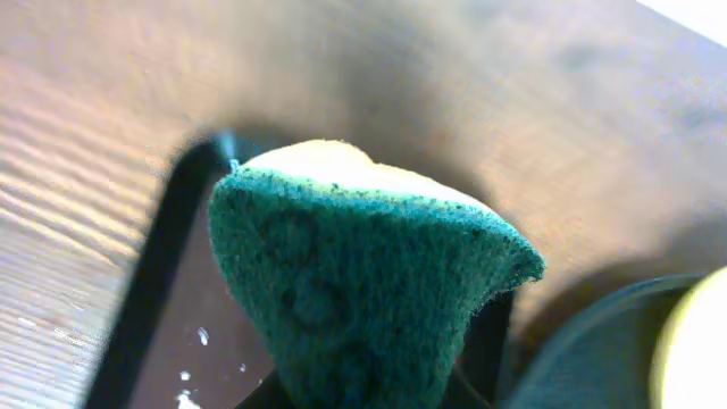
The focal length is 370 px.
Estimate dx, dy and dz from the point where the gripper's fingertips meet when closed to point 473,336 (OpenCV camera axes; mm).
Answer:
(62, 41, 114)

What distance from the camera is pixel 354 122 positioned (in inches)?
9.50

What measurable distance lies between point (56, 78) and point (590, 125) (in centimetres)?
35.6

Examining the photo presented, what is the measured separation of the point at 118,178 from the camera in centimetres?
20.7

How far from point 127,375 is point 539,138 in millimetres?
296

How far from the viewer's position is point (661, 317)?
257 mm

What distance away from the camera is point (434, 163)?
0.247m

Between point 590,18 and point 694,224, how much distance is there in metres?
0.182

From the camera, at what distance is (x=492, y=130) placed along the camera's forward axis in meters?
0.261

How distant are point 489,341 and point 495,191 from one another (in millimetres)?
100

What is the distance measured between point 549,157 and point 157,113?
0.860ft

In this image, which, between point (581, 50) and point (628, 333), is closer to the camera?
point (628, 333)

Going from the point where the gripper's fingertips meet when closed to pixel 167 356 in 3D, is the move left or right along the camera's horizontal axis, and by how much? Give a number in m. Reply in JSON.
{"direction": "left", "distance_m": 0.105}

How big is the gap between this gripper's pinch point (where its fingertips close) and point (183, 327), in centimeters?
14.7

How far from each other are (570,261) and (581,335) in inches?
1.92

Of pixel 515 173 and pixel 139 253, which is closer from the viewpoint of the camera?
pixel 139 253

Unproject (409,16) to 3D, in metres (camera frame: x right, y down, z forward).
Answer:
(0.031, -0.136, 0.263)

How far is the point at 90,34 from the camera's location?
0.218 meters

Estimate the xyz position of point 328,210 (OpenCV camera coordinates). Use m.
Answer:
(-0.006, 0.001, 0.058)

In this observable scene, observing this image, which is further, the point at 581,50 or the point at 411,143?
the point at 581,50

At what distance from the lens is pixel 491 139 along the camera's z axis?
0.260 metres

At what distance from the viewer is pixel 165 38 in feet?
0.742

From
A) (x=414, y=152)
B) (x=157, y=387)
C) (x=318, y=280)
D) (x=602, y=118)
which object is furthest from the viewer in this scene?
(x=602, y=118)

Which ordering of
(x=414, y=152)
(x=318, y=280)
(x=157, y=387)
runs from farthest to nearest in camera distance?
(x=414, y=152), (x=157, y=387), (x=318, y=280)

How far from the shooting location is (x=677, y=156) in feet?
0.955

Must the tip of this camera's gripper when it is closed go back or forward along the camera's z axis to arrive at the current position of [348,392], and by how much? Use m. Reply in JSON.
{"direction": "back", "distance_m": 0.028}

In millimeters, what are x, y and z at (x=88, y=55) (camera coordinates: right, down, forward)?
(-165, -89, 216)
